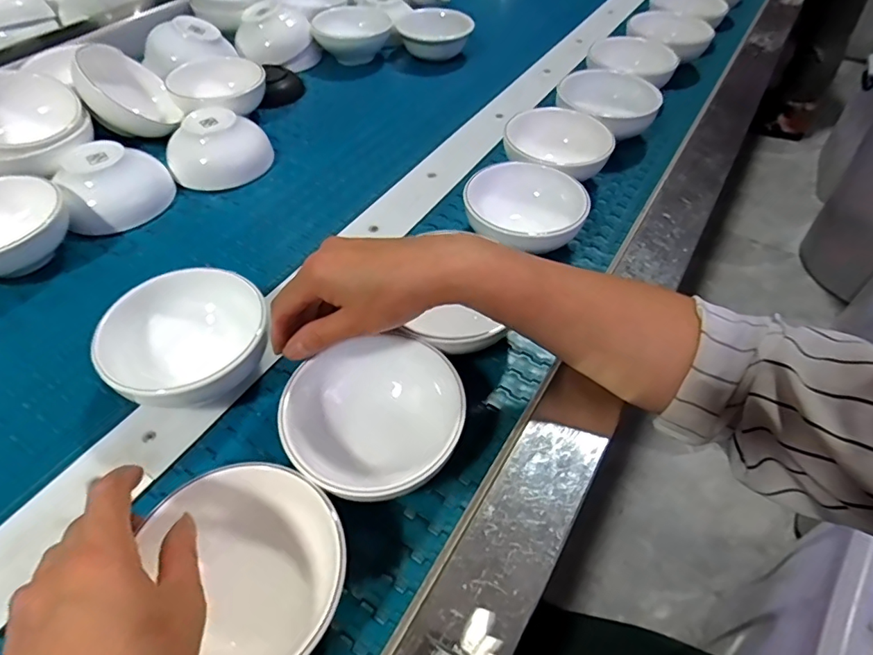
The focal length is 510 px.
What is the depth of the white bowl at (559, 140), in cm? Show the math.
Edges: (506, 124), (609, 156)
True size ≈ 11.9 cm
Size in the image = sqrt((609 - 506)^2 + (156 - 124)^2) = 108 px
Depth = focal length * true size / size in the image = 510 * 11.9 / 108 = 56.2 cm
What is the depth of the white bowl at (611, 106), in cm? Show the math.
Edges: (569, 75), (652, 122)
True size ≈ 11.7 cm
Size in the image = sqrt((652 - 569)^2 + (122 - 75)^2) = 95 px
Depth = focal length * true size / size in the image = 510 * 11.7 / 95 = 62.8 cm
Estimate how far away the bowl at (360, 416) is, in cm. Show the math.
Edges: (277, 416), (465, 416)
True size ≈ 12.8 cm
Size in the image = 465 - 277 = 188 px
Depth = focal length * true size / size in the image = 510 * 12.8 / 188 = 34.7 cm
